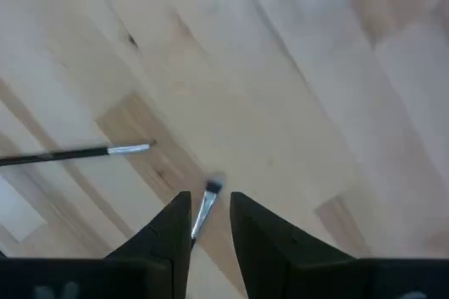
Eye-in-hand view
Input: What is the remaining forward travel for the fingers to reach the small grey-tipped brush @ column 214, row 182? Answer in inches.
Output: 3.2 in from the fingertips.
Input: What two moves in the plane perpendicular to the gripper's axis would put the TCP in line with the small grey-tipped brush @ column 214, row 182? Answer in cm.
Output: It's 1.1 cm to the right and 3.3 cm down in the gripper's frame.
